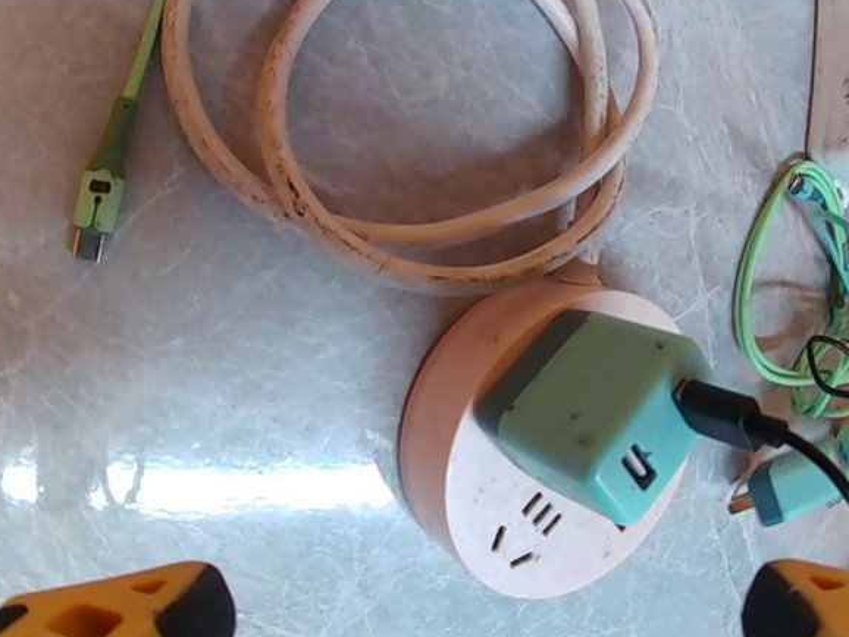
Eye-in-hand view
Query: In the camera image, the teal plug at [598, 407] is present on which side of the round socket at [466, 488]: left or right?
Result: Right
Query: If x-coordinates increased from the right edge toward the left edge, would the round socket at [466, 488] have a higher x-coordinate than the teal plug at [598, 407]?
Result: Yes
